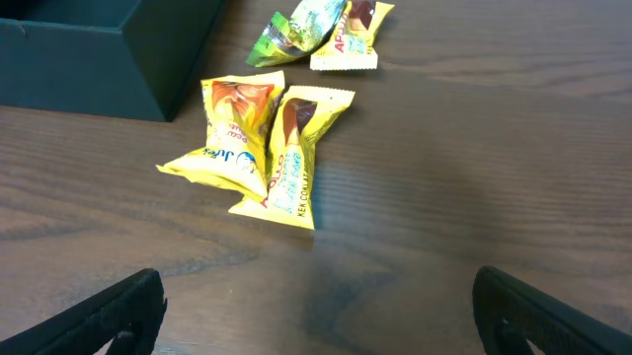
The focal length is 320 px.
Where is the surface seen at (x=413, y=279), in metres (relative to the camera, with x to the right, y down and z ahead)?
(0.059, 0.061, 0.189)

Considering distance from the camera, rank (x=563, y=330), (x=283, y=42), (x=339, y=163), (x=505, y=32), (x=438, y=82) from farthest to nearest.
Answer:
(x=505, y=32), (x=438, y=82), (x=283, y=42), (x=339, y=163), (x=563, y=330)

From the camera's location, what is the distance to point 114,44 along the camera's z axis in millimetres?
186

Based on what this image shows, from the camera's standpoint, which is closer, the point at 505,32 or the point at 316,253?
the point at 316,253

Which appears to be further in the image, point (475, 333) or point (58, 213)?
point (58, 213)

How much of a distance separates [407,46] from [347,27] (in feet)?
0.236

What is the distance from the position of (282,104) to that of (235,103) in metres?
0.033

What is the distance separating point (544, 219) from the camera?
0.213 metres

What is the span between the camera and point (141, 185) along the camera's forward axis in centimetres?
21.5

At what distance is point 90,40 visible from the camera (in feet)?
0.606

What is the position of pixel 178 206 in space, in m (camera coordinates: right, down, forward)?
(-0.088, 0.020, 0.208)

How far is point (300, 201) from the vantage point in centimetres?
19.4

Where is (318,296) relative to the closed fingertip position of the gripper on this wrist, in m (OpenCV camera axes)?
(0.003, 0.034, 0.087)

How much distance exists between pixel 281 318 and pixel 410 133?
0.529 feet

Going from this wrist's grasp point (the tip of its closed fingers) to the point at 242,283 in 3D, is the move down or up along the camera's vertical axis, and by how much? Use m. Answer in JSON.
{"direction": "down", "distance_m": 0.027}

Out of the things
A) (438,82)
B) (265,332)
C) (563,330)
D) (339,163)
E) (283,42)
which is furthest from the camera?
(438,82)

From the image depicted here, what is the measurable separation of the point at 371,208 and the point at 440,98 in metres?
0.124

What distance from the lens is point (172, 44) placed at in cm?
23.6

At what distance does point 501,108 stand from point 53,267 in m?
0.337

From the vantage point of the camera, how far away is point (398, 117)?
25.6 centimetres

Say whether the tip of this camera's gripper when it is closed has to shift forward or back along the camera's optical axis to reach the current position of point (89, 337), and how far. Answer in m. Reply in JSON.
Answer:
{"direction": "back", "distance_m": 0.026}

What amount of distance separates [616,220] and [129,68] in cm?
33.6

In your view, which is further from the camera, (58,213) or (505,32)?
(505,32)

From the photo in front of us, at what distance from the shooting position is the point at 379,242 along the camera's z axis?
201 millimetres

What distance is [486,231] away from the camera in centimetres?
20.7

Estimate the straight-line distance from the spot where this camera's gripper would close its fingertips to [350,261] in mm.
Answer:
103

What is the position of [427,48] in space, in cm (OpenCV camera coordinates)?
(10.8, -12.1, 30.2)
